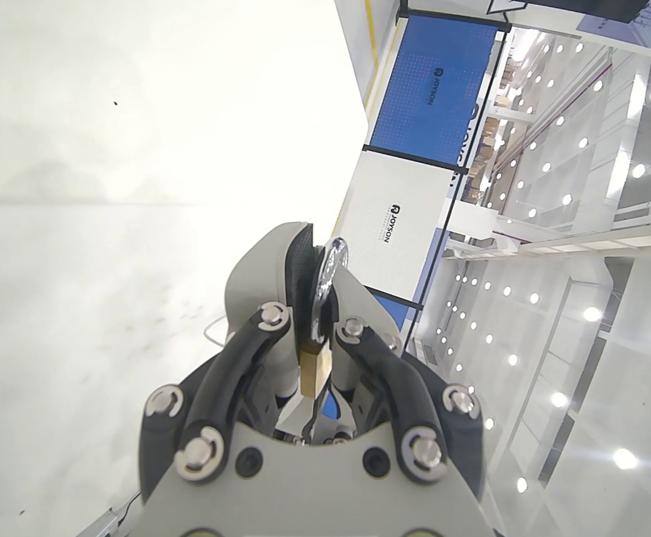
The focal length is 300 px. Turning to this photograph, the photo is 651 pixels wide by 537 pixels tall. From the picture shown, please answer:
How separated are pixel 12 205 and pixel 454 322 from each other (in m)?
8.464

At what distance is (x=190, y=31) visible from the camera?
176mm

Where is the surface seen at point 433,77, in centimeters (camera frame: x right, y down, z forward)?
(107.9, -189.7, 285.9)

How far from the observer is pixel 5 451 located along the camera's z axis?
167mm

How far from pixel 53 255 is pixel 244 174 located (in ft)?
0.580

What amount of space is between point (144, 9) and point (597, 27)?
3892 millimetres

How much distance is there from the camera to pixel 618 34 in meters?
2.337

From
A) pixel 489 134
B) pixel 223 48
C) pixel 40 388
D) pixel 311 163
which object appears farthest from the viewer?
pixel 489 134

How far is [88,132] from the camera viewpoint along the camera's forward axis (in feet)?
0.484

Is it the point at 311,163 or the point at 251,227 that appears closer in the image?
the point at 251,227

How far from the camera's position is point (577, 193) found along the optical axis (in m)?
6.047

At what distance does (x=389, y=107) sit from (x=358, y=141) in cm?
279.9

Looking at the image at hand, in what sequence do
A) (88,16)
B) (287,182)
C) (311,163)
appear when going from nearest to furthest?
1. (88,16)
2. (287,182)
3. (311,163)

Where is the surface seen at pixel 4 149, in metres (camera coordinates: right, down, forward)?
(-0.141, -0.052, 0.117)

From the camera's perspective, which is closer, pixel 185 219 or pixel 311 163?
pixel 185 219

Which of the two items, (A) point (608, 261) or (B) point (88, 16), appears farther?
(A) point (608, 261)

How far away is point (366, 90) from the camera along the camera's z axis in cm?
279.2

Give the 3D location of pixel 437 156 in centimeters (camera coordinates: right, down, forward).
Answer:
(111.0, -110.1, 292.0)

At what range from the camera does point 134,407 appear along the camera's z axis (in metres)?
0.268

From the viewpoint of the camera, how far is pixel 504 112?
6.818 m

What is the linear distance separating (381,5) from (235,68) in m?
2.989

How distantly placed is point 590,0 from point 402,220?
82.45 inches

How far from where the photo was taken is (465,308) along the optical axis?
751.9cm
